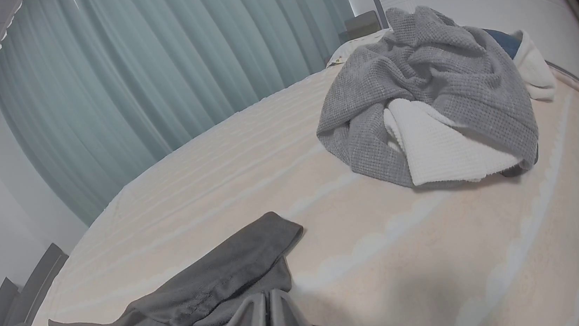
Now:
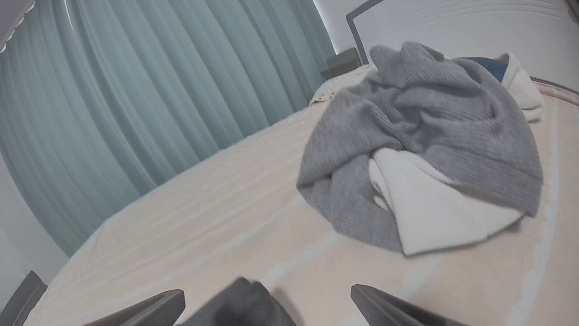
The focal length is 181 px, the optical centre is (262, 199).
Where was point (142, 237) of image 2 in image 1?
[166, 194]
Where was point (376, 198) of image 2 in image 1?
[389, 142]
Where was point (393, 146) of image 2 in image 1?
[405, 97]
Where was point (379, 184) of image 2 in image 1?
[392, 127]
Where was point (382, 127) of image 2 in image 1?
[396, 79]
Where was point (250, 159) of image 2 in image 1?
[269, 118]
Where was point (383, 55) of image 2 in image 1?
[397, 16]
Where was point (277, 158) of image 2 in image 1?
[295, 116]
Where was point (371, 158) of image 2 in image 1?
[385, 107]
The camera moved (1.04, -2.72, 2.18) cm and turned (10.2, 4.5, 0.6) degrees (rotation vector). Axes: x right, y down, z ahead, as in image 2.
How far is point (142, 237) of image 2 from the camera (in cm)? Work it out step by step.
In image 1: (166, 194)
Lens distortion: too large to triangulate
Depth by eye ≈ 38.2 cm
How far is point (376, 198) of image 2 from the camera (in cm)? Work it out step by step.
In image 1: (389, 142)
Lens distortion: too large to triangulate
Depth by eye ≈ 13.2 cm
